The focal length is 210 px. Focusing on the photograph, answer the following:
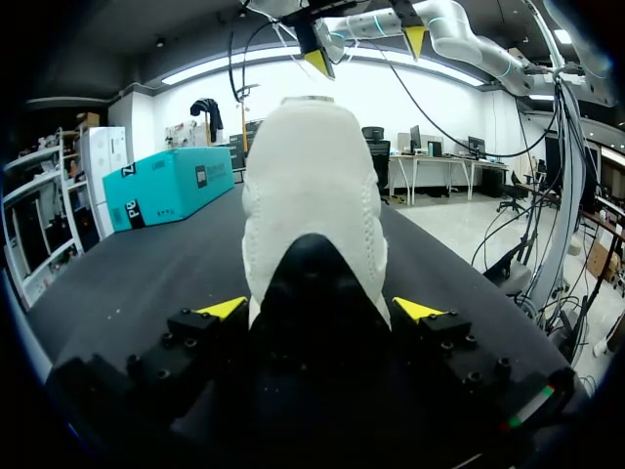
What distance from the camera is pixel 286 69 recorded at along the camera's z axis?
248.3 centimetres

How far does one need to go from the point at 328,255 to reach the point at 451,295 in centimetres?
12.2

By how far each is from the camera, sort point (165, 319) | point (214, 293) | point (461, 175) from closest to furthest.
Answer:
1. point (165, 319)
2. point (214, 293)
3. point (461, 175)

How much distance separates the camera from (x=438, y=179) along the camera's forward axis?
129.46 inches

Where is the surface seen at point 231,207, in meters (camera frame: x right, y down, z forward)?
(-0.191, -0.050, 0.432)

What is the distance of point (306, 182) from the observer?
0.232 feet

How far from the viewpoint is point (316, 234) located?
0.237ft

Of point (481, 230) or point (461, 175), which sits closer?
point (481, 230)

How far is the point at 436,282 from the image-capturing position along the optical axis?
146mm

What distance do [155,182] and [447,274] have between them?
518mm

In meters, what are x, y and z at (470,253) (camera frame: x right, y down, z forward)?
(1.416, 0.218, 1.512)

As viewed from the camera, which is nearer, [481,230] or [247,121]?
[481,230]

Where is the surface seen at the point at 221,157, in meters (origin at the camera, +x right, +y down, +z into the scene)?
(-0.318, -0.239, 0.601)

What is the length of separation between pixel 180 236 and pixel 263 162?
30.1cm

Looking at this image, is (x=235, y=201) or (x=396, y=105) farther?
(x=396, y=105)

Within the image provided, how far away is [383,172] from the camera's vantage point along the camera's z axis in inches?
94.94

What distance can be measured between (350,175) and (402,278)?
0.121 m

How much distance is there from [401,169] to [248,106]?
8.425ft

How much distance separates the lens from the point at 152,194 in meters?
0.343

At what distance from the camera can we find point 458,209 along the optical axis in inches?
103.75

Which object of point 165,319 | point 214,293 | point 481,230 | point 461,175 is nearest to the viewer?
point 165,319

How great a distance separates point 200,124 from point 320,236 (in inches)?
135.69

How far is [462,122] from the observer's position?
291.4cm
